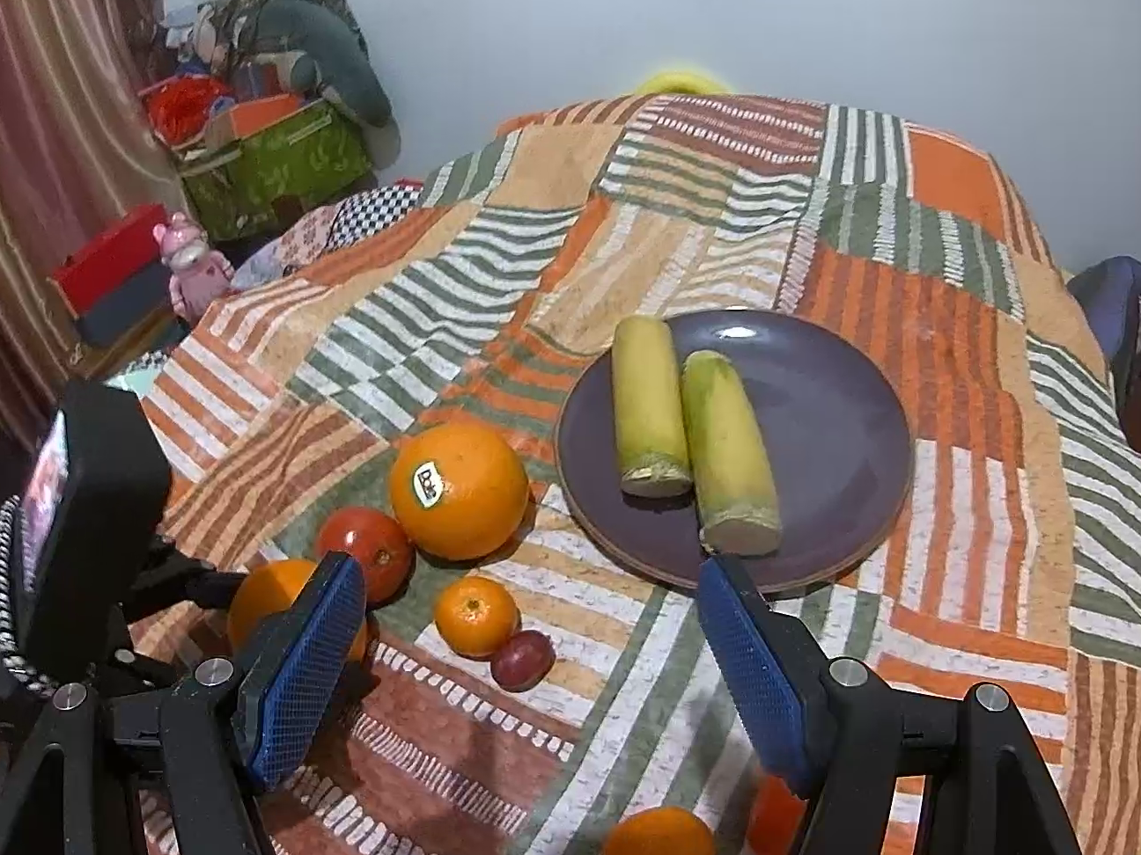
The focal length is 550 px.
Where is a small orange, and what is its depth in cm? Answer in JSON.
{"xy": [457, 485], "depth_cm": 24.0}
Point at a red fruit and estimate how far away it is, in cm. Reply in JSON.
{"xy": [364, 533], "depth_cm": 24.7}
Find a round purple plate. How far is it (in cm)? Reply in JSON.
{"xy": [834, 426], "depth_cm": 26.3}
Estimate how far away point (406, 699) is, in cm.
20.5
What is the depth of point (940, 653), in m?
0.174
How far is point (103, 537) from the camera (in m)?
0.102
